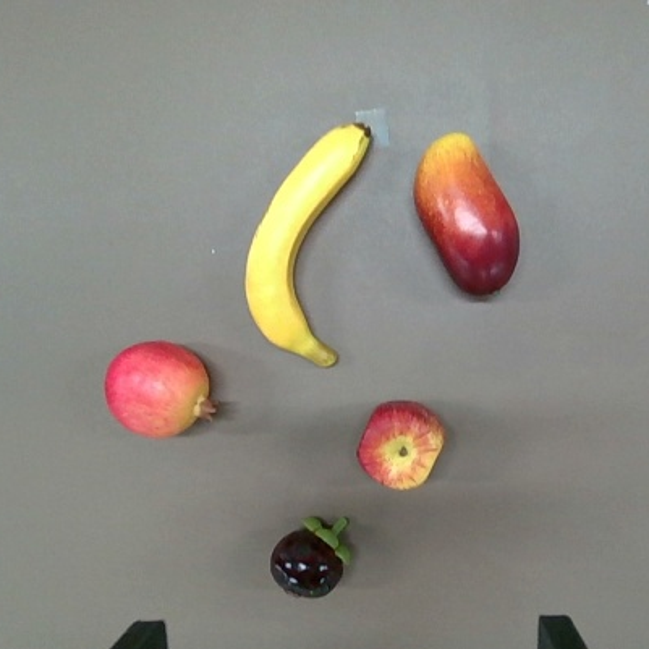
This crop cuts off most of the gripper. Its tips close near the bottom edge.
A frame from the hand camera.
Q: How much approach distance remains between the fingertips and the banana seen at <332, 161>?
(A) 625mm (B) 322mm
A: B
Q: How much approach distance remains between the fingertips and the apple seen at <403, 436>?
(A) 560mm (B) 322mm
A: B
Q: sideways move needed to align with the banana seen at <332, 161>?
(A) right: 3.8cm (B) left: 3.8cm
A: B
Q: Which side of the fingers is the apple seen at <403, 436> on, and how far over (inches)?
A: right: 0.6in
